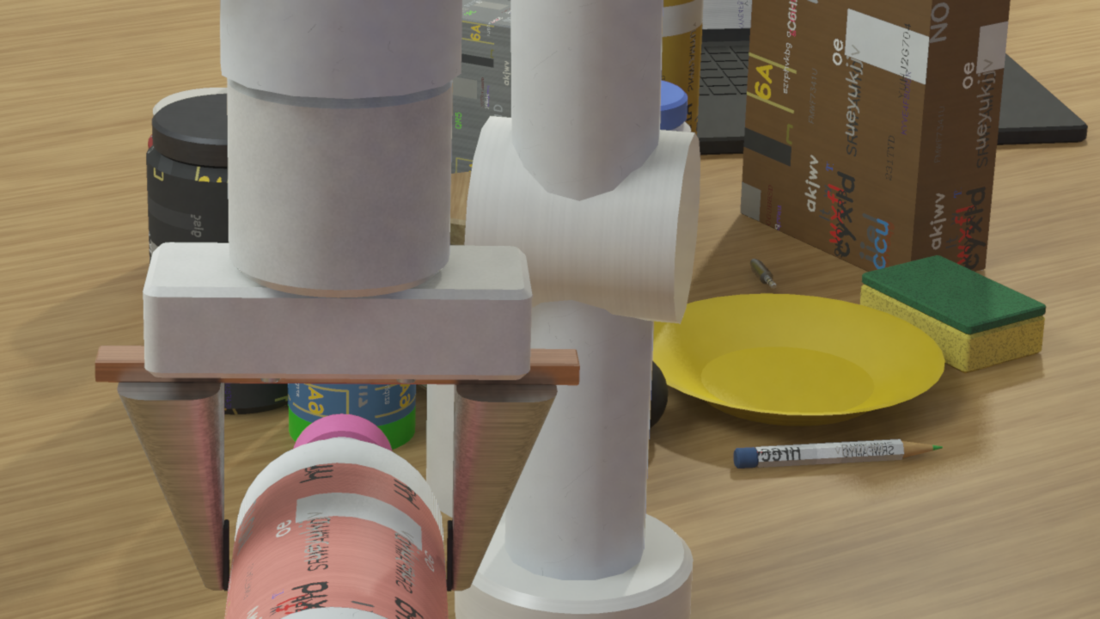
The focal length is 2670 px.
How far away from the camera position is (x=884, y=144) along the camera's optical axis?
1.517 metres

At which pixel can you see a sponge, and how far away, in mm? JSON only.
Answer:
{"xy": [958, 311], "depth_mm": 1422}

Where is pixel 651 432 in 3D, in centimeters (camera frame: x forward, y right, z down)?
(133.8, 5.1, 6.2)

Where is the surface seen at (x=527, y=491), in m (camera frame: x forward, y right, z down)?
(1.110, -0.009, 0.076)

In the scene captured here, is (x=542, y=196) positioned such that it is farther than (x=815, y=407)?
No

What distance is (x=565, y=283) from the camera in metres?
1.059

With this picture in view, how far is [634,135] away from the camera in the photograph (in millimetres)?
1042

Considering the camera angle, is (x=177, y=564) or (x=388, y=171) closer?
(x=388, y=171)

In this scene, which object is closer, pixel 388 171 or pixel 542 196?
pixel 388 171

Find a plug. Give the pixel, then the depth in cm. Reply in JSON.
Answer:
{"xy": [762, 272], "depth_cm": 152.7}

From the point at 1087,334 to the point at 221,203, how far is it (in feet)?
1.620

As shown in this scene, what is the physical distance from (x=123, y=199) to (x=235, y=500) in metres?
0.425

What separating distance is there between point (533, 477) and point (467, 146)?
355 millimetres

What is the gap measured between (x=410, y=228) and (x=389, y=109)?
31mm

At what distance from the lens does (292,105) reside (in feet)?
2.084

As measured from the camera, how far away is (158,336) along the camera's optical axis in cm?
65.9

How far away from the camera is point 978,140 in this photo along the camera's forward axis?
152.0 cm

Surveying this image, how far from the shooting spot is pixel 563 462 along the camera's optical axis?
1.096 meters

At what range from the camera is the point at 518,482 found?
1113 millimetres
